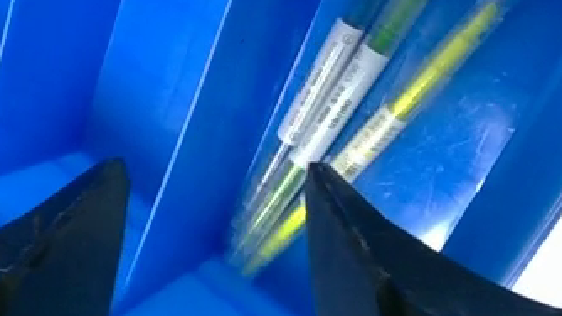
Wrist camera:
Question: Is the thin yellow-green pen at (465, 39) to your left, gripper-wise?
(A) Yes (B) No
Answer: (B) No

Question: How far ahead, along the approach direction, is the thin yellow-green pen at (465, 39) from the gripper fingers?
(A) 17.2cm (B) 8.1cm (C) 5.5cm (D) 11.8cm
Answer: (C) 5.5cm

